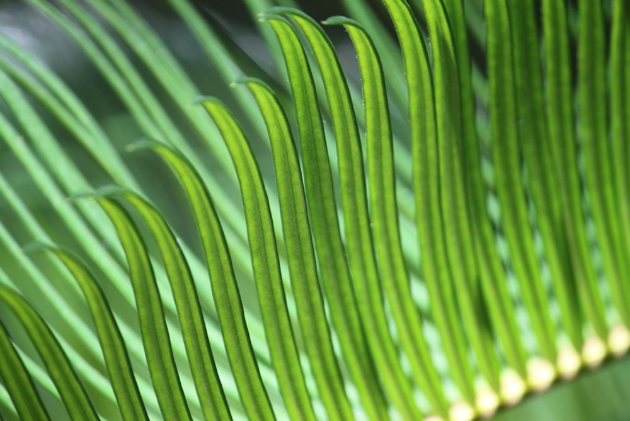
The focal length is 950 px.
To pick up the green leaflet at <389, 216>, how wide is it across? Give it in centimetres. Roughly 0.6 cm.
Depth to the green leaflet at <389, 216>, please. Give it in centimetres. Roughly 23.5 cm.
